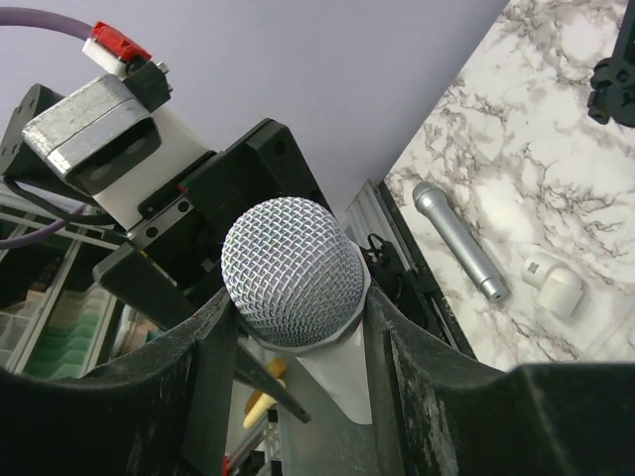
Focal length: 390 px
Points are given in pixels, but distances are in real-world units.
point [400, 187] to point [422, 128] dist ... 11.9 centimeters
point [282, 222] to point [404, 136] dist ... 71.9 centimeters
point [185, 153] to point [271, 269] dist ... 10.8 centimeters
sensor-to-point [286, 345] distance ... 13.4 centimeters
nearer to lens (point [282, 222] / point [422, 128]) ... point [282, 222]
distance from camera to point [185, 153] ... 19.8 centimeters
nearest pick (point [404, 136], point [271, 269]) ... point [271, 269]
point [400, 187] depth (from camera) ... 74.3 centimeters
